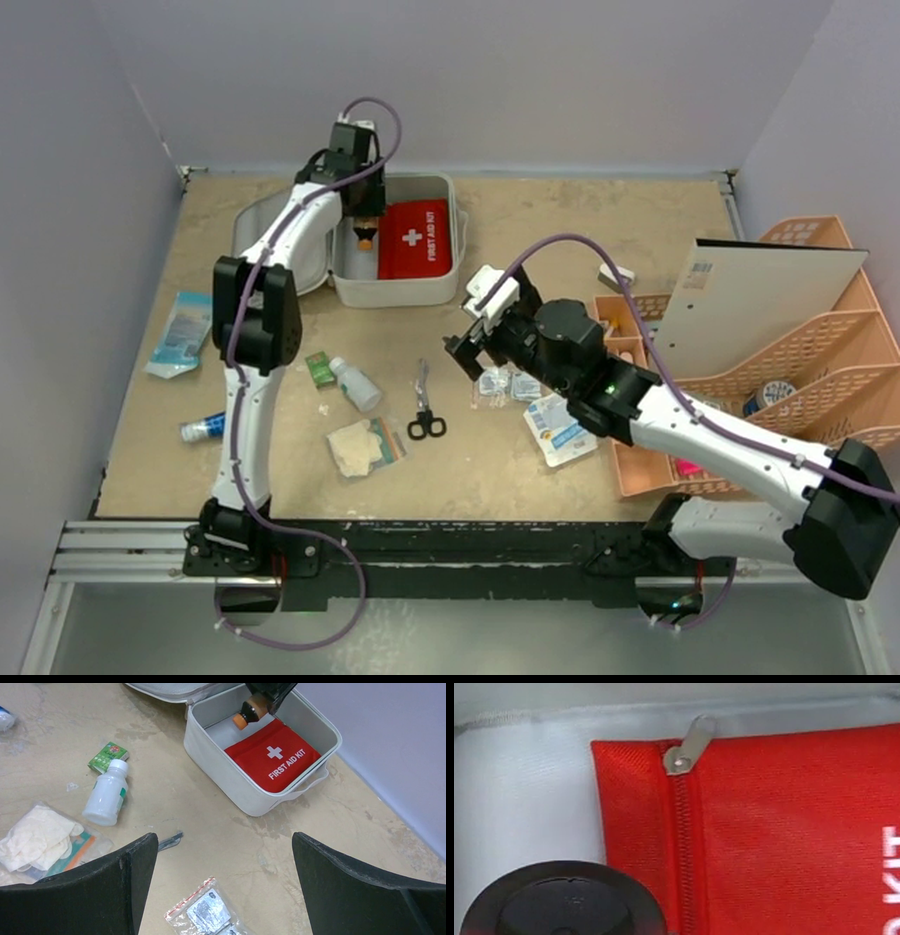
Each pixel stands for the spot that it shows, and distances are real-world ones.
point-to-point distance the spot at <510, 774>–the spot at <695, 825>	7 cm.
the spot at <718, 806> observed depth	20 cm.
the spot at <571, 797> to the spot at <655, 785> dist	3 cm.
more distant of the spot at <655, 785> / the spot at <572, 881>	The spot at <655, 785>.
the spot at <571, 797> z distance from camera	20 cm.
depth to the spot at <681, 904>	20 cm.
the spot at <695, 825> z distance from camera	20 cm.
